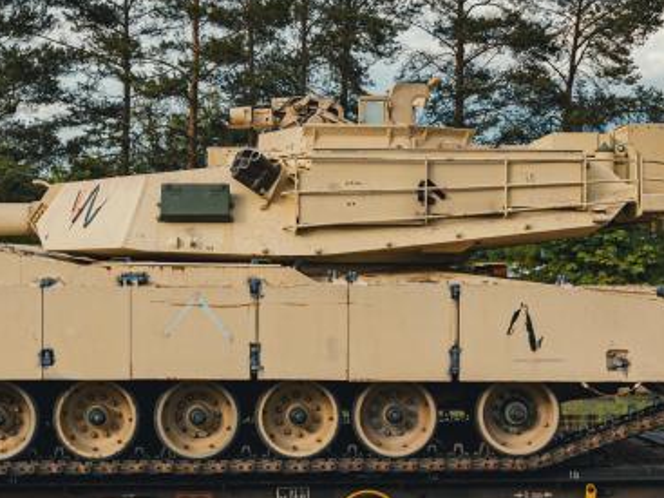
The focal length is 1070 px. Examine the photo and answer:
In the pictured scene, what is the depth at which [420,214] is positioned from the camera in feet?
32.2

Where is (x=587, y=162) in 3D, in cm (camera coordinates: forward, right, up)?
(1024, 234, 80)

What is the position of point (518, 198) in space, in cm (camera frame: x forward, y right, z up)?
(1006, 169, 46)

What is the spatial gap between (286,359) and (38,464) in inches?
84.7

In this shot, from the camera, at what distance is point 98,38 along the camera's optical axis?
2818 cm

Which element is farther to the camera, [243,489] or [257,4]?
[257,4]

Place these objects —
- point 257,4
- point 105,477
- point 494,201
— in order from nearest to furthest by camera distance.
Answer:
point 105,477 → point 494,201 → point 257,4

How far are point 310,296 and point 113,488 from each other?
2.27 metres

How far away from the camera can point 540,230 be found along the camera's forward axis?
10119 millimetres

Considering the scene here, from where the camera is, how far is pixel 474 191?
9964mm

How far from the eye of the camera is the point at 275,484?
8749mm

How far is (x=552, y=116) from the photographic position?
31.0 metres

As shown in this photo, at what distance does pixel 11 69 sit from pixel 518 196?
828 inches

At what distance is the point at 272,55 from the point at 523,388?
66.7ft

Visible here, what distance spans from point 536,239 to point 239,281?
3152mm

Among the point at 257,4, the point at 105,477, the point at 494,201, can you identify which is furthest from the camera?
the point at 257,4

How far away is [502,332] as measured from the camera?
8.80m

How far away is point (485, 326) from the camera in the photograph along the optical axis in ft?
28.8

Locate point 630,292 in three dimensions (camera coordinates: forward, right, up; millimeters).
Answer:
(9212, 2466, -368)

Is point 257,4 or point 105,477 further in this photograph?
point 257,4

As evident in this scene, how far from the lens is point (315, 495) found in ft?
28.9

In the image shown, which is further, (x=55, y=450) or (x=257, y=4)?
(x=257, y=4)

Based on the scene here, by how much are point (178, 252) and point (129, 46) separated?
1972 cm
